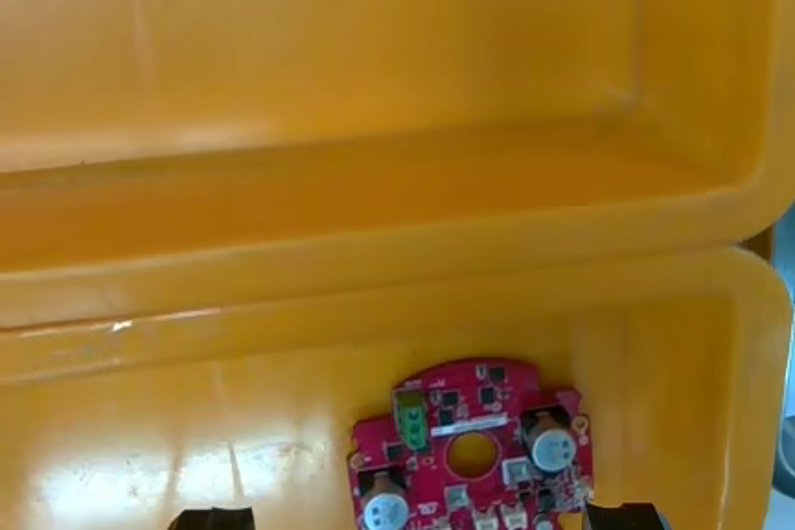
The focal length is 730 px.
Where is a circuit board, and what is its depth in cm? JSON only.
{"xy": [472, 472], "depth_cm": 27.1}
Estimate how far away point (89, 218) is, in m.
0.188
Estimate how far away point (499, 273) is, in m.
0.179
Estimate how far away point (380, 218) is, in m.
0.176
